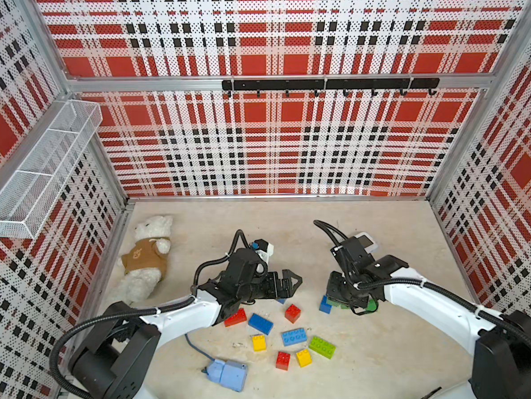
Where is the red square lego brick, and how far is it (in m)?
(283, 360), 0.824 m
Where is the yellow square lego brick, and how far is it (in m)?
(259, 342), 0.872 m
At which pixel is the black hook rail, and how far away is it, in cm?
(402, 85), 90.9 cm
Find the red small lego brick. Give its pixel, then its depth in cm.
(292, 312), 90.5 cm
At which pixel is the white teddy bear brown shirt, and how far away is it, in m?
(144, 267), 0.951 m
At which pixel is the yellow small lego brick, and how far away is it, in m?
(303, 357), 0.852 m
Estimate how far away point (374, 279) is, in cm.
60.7
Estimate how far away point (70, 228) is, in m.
0.959
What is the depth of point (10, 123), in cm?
73.2
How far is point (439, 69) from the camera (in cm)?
90.7
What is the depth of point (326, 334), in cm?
90.5
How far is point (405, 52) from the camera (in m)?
0.869
